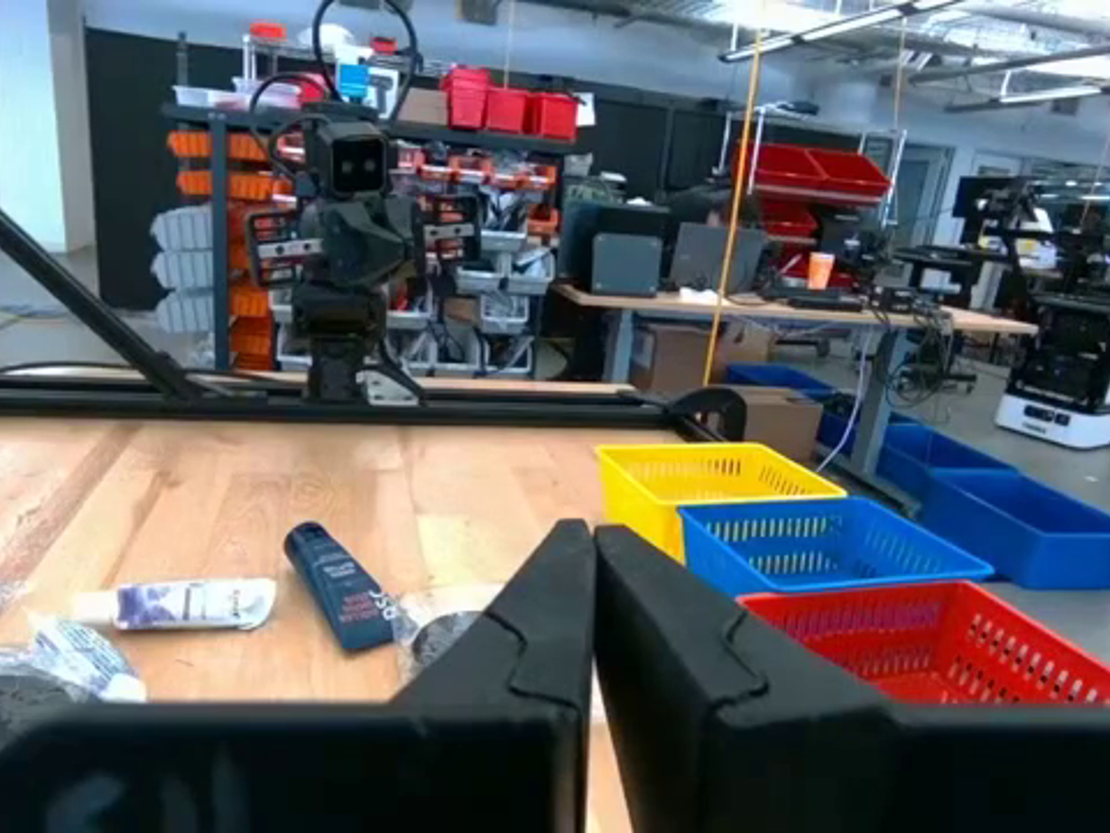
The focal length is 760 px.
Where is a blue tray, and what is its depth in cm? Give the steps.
Position in the image: (782, 544)
Edges: (685, 552), (939, 539)
Span in the image = sqrt((939 - 685)^2 + (552 - 539)^2) = 254 px
Physical span: about 16.0 cm
Distance from the camera = focal length * physical span / span in the image = 760 * 16.0 / 254 = 47.9 cm
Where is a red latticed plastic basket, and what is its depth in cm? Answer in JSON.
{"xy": [933, 639], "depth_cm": 42.4}
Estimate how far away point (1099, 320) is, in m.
3.032
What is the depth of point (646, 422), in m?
0.795
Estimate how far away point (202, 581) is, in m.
0.411
